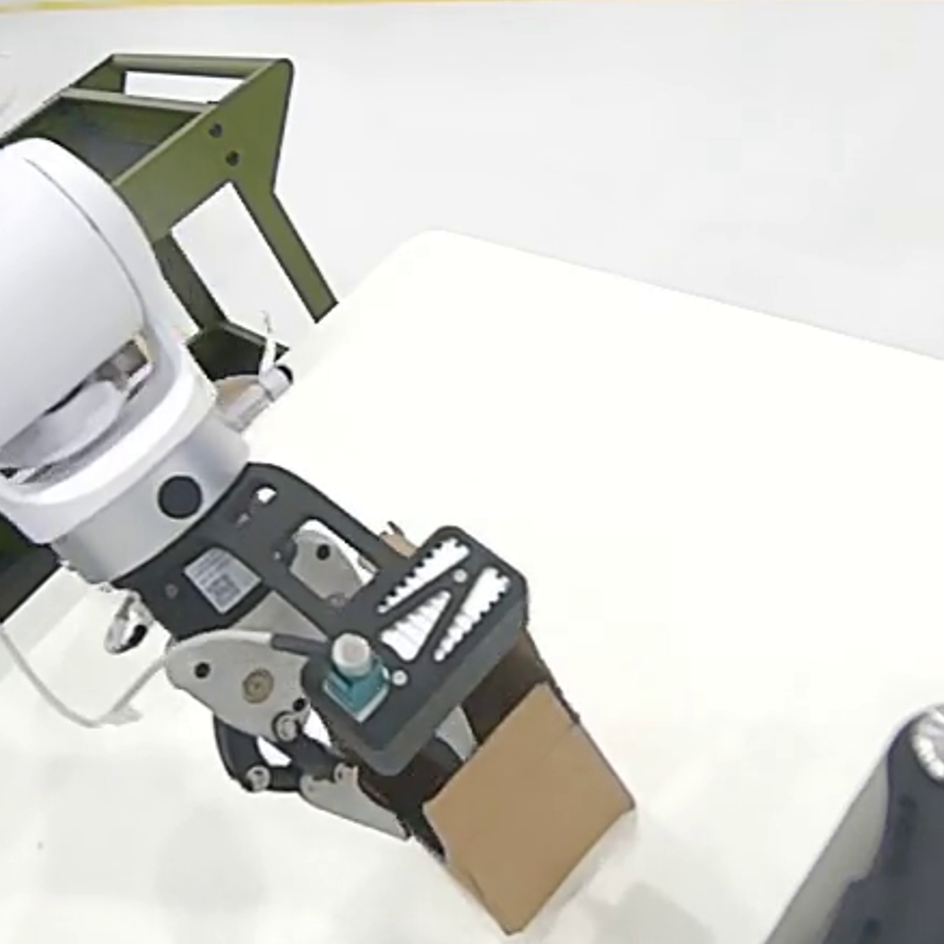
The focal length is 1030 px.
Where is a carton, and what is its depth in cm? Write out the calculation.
Location: (539, 817)
Opposite edges: (448, 867), (578, 721)
Span in pixels = √((578 - 448)² + (867 - 721)²) = 195 px
Actual span ≈ 7.8 cm
Depth = focal length · actual span / span in pixels = 1030 · 7.8 / 195 = 41.2 cm
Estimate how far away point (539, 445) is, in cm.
65.4
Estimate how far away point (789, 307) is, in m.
1.54
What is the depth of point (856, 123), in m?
1.78
